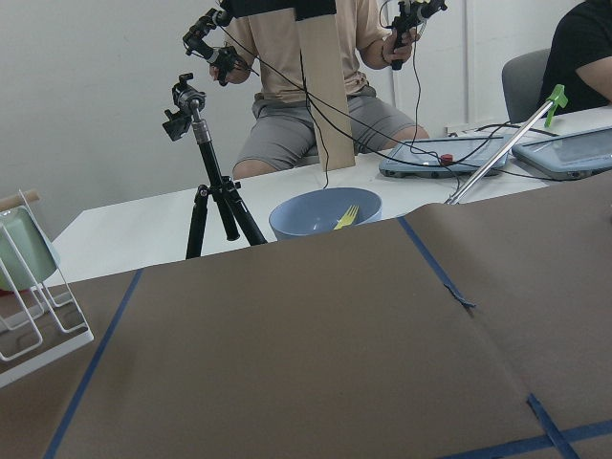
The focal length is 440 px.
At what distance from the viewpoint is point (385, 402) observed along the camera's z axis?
0.368 m

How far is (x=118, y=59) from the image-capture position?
2.176 meters

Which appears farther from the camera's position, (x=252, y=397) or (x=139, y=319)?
(x=139, y=319)

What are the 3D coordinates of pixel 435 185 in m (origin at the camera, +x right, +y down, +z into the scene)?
(0.292, -0.104, 1.006)

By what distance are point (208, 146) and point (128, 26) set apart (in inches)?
71.83

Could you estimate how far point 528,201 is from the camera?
64.3cm

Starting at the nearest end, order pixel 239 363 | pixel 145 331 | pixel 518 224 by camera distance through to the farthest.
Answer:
pixel 239 363, pixel 145 331, pixel 518 224

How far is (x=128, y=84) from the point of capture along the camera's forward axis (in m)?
2.229

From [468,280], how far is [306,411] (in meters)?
0.238

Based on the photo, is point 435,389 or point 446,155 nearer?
point 435,389

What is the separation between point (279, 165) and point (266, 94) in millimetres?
362

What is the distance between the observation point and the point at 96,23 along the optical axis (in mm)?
2099

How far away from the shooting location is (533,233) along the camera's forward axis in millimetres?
561

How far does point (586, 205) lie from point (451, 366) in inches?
14.27

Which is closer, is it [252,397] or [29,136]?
[252,397]

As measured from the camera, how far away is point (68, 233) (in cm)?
115.7

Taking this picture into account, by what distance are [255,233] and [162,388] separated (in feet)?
1.028

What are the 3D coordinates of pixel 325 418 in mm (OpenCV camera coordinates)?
(16, 153, 365)

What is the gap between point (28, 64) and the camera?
84.00 inches

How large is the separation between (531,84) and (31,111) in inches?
89.77

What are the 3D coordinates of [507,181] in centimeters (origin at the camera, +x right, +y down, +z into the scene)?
(43.3, -11.0, 95.9)

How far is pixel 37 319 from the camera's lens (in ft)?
1.889

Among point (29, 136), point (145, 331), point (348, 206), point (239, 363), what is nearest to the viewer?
point (239, 363)
